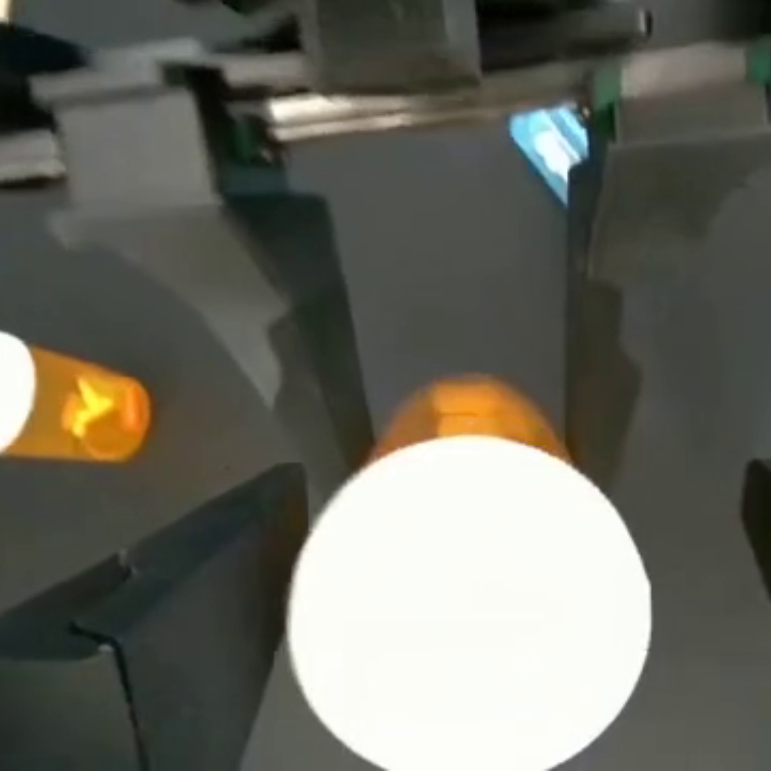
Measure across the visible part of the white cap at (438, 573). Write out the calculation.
Real size ≈ 4.3 cm
Edge pixels: (335, 496), (620, 709)
Apparent size = √((620 − 335)² + (709 − 496)²) = 356 px
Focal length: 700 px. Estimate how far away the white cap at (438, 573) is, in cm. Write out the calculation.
Depth = focal length × real size / apparent size = 700 × 4.3 / 356 = 8.5 cm
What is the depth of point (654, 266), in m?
0.105
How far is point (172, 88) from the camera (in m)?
0.097
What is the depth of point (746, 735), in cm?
20.4
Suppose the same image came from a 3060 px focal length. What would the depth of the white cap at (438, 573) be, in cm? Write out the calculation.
Depth = focal length × real size / apparent size = 3060 × 4.3 / 356 = 37.0 cm
